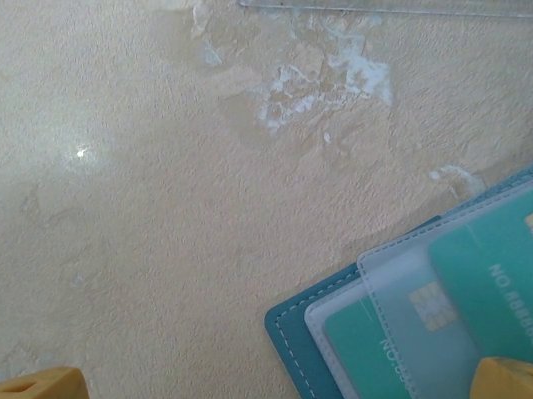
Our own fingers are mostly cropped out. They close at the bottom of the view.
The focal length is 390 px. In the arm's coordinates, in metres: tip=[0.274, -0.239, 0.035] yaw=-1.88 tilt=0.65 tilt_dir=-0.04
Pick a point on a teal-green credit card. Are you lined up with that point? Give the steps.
Teal-green credit card: at (515, 269)
Where the gripper would land if lowered vertically: (287, 368)
Error right in the image ≈ 0.058 m
Error up in the image ≈ 0.027 m
Image right, in the arm's axes = (cos(yaw), sin(yaw)) = (cos(-1.88), sin(-1.88)) = (-0.304, -0.953)
Image up, in the arm's axes = (-sin(yaw), cos(yaw)) = (0.953, -0.304)
Move = error right × image right + error up × image up = 0.058 × (-0.304, -0.953) + 0.027 × (0.953, -0.304) = (0.008, -0.063) m
Goal = tip + move = (0.274, -0.239) + (0.008, -0.063) = (0.282, -0.302) m
Length of the move = √(0.008² + (-0.063)²) = 0.064 m
Lined up (within 0.02 m)? 0.064 ≥ 0.02, so no
